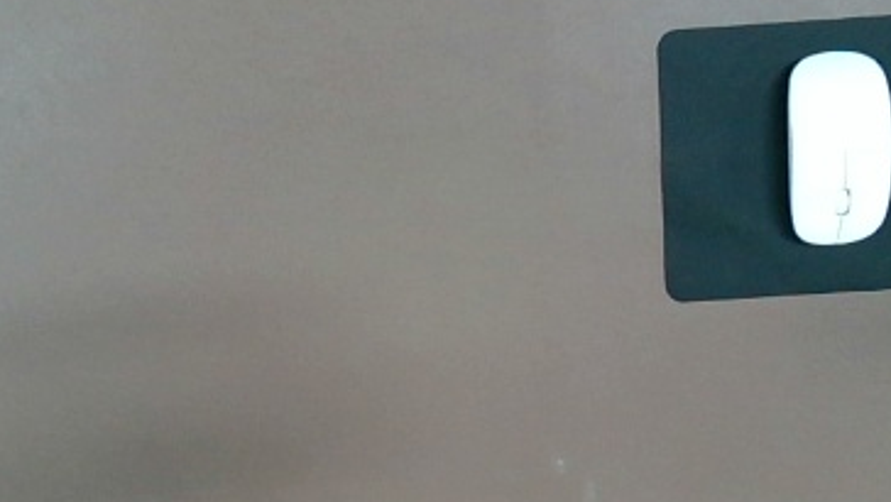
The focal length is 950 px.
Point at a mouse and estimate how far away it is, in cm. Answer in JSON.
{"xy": [838, 89], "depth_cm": 54.1}
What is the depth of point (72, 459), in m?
0.608
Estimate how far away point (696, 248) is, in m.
0.574
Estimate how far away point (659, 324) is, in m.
0.582
